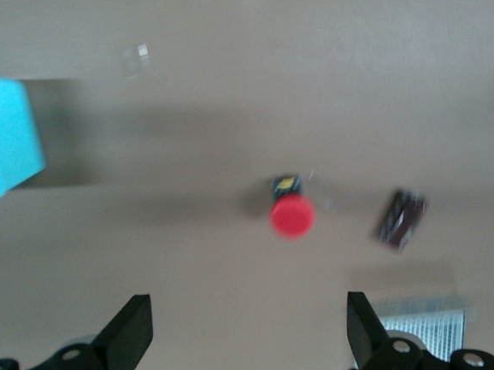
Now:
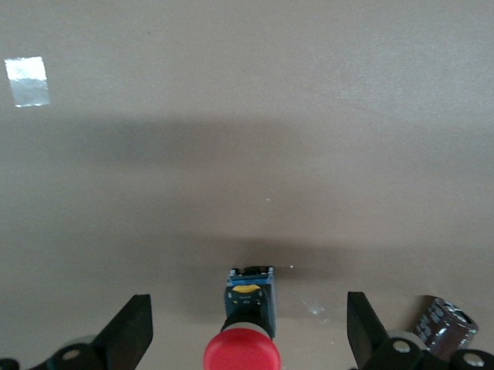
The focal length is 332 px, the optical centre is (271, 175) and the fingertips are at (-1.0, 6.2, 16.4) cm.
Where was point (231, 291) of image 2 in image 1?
[276, 188]
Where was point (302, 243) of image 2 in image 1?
[318, 155]
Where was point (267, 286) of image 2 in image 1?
[299, 182]
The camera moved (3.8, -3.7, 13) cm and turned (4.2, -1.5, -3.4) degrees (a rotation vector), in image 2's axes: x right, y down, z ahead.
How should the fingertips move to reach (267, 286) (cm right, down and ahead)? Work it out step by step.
Match in image 1: (299, 182)
Lens distortion: small
Without the rotation = (299, 182) rotated by (-4.2, 1.5, 3.4) degrees = (307, 208)
Parallax in y = 208 − 286 = -78 px
Pixels from centre = 208 − 175 = 33 px
Depth = (focal length × move down − pixels from centre × move ahead) ÷ parallax = (332 × (-3.7) − 33 × 13) ÷ (-78) = (-1228.4 − 429) ÷ (-78) = -1657.4 ÷ (-78) = 21.2 cm
Right of the camera = (x − centre x) × depth ÷ focal length = (267 − 271) × 21.2 ÷ 332 = -0.3 cm
Down from the camera = (y − centre y) × depth ÷ focal length = (286 − 175) × 21.2 ÷ 332 = 7.1 cm
From the fingertips = (right, down, depth) − fingertips = (-0.3, 7.1, 21.2) − (-1.0, 6.2, 16.4) = (0.7, 0.9, 4.8) cm
Would the fingertips close on that exact spot? no
